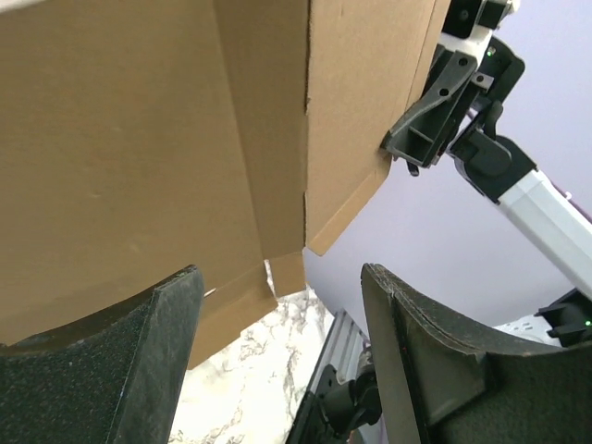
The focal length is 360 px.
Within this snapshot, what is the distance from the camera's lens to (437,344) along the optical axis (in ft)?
0.235

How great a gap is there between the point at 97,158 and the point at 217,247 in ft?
0.316

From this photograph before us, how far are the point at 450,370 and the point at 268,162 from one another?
0.460ft

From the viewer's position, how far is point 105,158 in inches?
4.96

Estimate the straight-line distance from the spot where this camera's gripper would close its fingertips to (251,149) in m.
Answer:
0.065

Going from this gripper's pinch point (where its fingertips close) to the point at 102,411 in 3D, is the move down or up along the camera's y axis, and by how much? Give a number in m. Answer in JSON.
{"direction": "down", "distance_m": 0.019}

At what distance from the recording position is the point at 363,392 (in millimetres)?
490

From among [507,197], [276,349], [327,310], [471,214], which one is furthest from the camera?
[327,310]

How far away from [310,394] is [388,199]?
16.34 inches

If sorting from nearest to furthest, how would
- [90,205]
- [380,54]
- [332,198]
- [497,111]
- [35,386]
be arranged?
[35,386] < [90,205] < [380,54] < [332,198] < [497,111]

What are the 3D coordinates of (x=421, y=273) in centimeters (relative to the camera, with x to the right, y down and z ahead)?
(26.5, 10.1, 78.6)

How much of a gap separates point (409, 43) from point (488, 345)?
20.2 centimetres

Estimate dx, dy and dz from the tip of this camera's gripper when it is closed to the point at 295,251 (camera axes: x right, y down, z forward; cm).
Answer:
(0.4, -0.1, 10.9)

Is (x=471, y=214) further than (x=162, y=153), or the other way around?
(x=471, y=214)

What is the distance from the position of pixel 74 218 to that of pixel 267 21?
0.329 ft

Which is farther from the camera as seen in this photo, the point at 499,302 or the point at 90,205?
the point at 499,302

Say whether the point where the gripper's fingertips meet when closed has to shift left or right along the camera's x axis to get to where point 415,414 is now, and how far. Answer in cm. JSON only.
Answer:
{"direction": "right", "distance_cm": 3.5}

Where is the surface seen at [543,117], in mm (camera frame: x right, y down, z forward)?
(436, -197, 641)

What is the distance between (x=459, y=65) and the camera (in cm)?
30.4

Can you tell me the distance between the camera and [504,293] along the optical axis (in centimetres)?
74.8

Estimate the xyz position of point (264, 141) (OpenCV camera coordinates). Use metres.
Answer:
(-0.017, -0.041, 0.175)

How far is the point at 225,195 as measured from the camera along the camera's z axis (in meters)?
0.187

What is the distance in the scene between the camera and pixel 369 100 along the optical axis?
213 millimetres

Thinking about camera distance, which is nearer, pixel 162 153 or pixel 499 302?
pixel 162 153

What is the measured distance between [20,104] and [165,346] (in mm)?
79

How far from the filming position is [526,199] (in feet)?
1.309

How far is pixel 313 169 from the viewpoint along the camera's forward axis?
0.661ft
